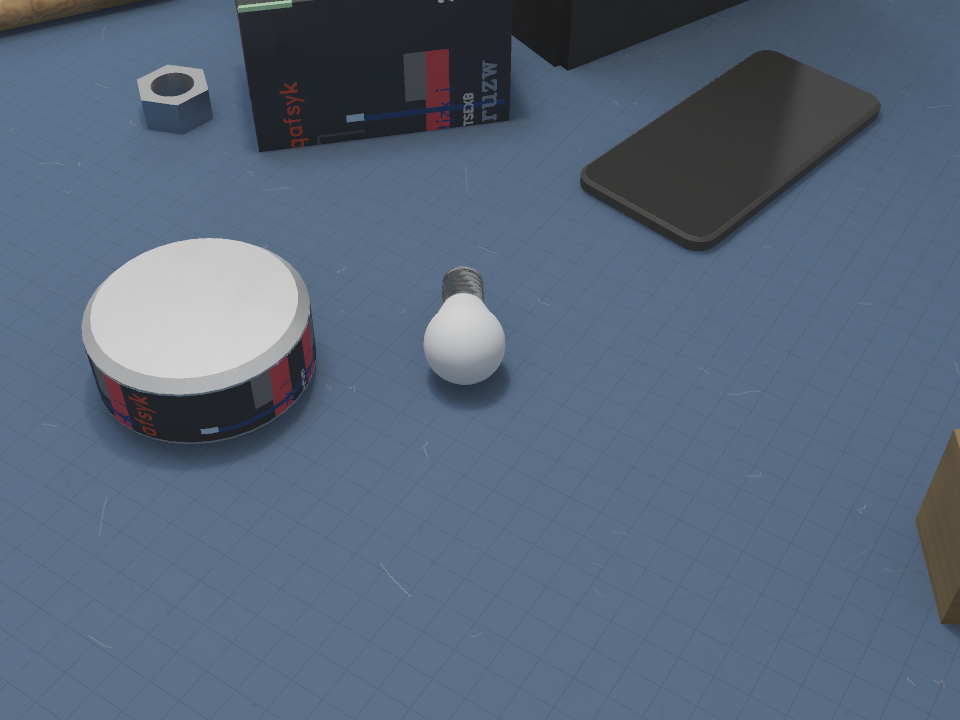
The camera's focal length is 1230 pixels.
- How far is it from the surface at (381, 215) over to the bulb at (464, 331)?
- Roughly 4.6 inches.
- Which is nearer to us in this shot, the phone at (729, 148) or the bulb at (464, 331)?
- The bulb.
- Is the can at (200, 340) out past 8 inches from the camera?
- Yep.
